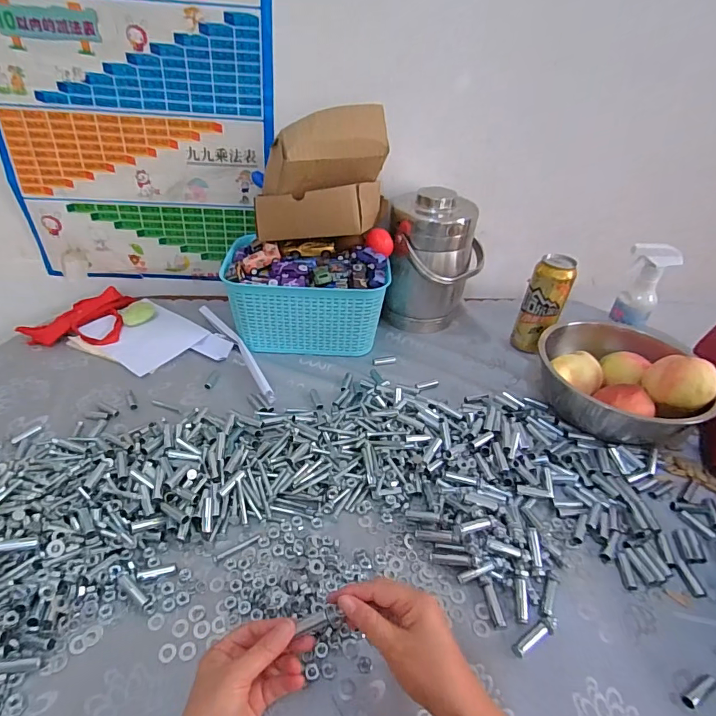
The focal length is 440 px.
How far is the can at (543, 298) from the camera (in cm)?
77.7
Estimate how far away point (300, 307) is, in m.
0.726
